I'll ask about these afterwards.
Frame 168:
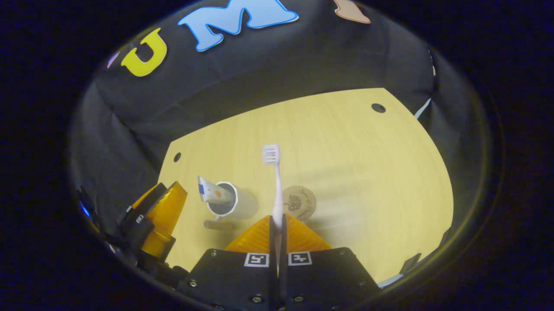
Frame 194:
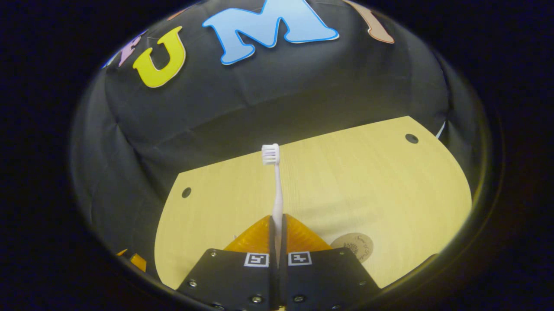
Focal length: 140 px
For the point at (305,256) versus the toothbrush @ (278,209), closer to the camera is the point at (305,256).
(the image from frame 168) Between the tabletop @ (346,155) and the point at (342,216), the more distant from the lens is the tabletop @ (346,155).
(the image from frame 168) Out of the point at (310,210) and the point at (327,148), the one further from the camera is the point at (327,148).
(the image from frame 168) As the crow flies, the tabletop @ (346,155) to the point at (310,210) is 19.2 cm.
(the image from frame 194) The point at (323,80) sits 33.0 cm from the camera.
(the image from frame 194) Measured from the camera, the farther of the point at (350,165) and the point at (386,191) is the point at (350,165).
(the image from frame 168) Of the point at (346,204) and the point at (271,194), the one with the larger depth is the point at (271,194).
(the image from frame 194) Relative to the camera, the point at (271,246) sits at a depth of 8.8 cm.
